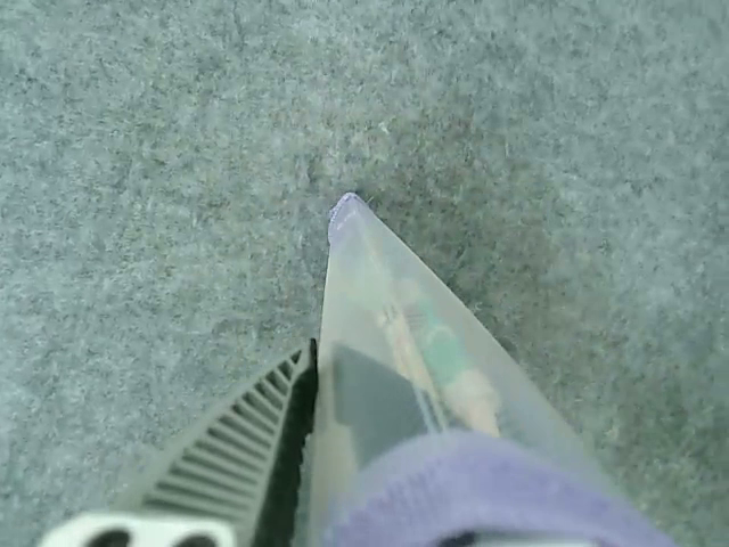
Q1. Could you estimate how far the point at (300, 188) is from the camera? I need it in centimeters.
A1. The point at (300, 188) sits about 25.2cm away.

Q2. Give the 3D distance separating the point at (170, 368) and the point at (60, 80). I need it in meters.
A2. Around 0.138m, point to point.

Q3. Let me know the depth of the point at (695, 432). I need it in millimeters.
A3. Maybe 312mm.

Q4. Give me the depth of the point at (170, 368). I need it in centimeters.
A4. About 24.1cm from the camera.

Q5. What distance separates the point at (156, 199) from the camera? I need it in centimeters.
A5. Roughly 23.9cm from the viewpoint.

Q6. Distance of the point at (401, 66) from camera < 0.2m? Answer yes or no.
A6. No

